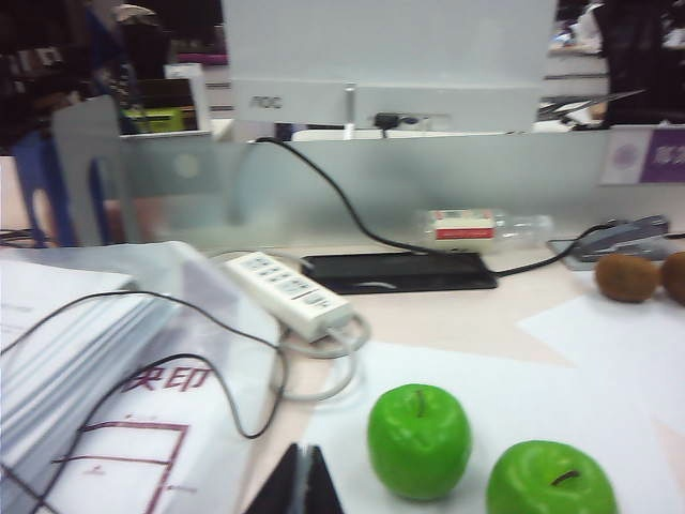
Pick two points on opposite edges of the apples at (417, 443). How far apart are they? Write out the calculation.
Physical span ≈ 7.4 cm
Endpoints: (367, 443), (471, 443)
Apparent span = 471 - 367 = 104 px
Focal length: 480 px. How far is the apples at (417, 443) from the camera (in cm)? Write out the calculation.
Depth = focal length × physical span / apparent span = 480 × 7.4 / 104 = 34.2 cm
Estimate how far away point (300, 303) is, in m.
0.532
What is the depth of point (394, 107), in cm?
82.5
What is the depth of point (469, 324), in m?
0.566
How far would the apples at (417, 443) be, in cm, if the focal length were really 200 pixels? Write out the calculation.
Depth = focal length × physical span / apparent span = 200 × 7.4 / 104 = 14.2 cm
